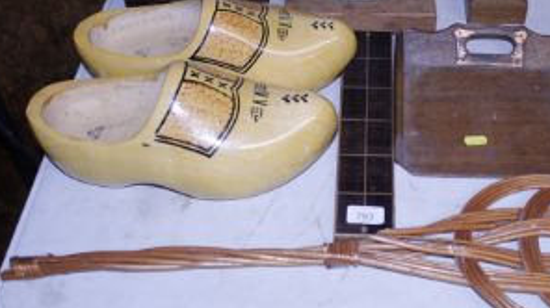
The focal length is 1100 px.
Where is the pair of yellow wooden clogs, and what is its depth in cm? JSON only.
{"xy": [196, 97], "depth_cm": 106.2}
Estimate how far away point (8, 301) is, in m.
1.016
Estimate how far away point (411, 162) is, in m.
1.127
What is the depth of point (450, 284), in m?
1.036
